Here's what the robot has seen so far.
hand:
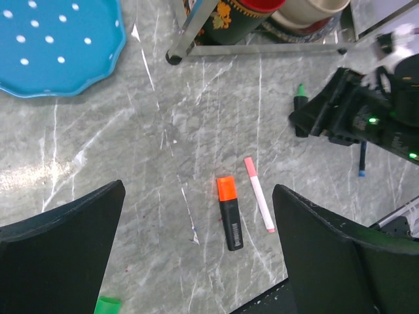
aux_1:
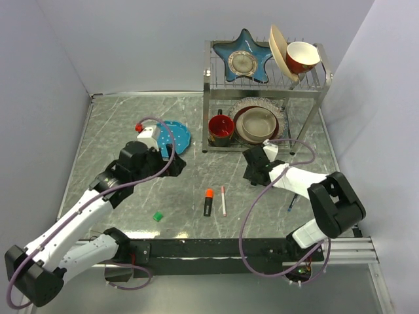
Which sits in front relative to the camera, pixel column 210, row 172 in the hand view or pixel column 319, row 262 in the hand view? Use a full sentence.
Between pixel column 210, row 172 in the hand view and pixel column 319, row 262 in the hand view, the one closer to the camera is pixel column 319, row 262 in the hand view.
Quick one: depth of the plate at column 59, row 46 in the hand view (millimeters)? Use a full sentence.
The plate at column 59, row 46 in the hand view sits 304 mm from the camera.
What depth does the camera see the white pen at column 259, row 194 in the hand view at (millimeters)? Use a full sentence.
Seen from the camera, the white pen at column 259, row 194 in the hand view lies at a depth of 399 mm.
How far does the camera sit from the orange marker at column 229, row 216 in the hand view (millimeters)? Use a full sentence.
Measured from the camera, the orange marker at column 229, row 216 in the hand view is 363 mm away.
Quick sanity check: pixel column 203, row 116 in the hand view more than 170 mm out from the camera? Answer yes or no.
Yes.
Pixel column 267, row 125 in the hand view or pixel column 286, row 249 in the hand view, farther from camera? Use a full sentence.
As for pixel column 267, row 125 in the hand view and pixel column 286, row 249 in the hand view, the farther away is pixel column 267, row 125 in the hand view.
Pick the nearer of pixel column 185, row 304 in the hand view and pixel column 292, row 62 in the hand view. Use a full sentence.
In the depth comparison of pixel column 185, row 304 in the hand view and pixel column 292, row 62 in the hand view, the closer one is pixel column 185, row 304 in the hand view.
